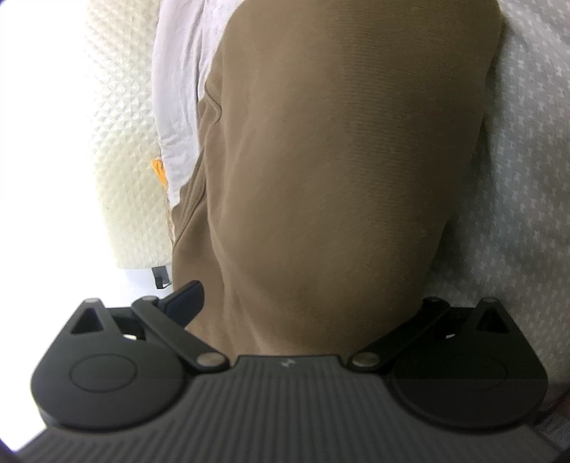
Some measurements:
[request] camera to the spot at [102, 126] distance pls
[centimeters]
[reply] 91.5 centimeters
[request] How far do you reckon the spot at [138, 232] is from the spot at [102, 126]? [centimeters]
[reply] 56.1 centimeters
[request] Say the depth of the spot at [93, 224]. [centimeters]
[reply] 115.7 centimeters
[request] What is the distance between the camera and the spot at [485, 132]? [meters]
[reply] 0.102 meters
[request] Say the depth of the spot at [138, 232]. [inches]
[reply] 47.2 inches
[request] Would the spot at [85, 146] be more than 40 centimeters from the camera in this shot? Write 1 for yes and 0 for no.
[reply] 1
